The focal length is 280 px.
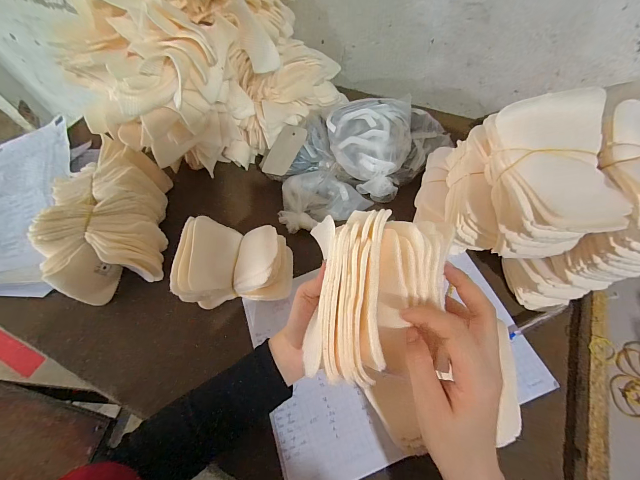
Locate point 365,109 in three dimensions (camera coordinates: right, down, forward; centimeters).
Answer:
(7.5, -21.7, 47.1)

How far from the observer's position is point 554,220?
0.25m

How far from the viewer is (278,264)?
0.39 meters

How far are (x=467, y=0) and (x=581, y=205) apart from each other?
1.291 ft

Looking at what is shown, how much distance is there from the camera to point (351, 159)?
471 millimetres

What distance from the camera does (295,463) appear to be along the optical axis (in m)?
0.32

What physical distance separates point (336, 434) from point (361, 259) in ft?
0.79

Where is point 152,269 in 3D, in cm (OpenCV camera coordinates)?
(-24.5, 4.3, 41.4)

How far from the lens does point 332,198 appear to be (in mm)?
472

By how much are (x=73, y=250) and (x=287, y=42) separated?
1.390 feet

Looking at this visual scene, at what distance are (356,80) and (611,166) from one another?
484mm

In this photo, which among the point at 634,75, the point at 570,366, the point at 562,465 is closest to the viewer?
the point at 562,465

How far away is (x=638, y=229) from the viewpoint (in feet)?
0.82

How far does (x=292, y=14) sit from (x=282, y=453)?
726mm

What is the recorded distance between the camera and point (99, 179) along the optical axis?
1.354 feet

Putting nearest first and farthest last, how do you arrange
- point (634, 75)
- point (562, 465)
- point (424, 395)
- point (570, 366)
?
point (424, 395) → point (562, 465) → point (570, 366) → point (634, 75)

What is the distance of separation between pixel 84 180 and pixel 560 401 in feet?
2.29

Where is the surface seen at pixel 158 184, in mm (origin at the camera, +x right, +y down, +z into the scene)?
(-283, -98, 497)

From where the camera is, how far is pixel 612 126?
11.08 inches

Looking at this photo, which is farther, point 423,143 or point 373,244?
point 423,143

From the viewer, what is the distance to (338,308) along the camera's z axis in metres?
0.23

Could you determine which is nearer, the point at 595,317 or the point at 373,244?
the point at 373,244
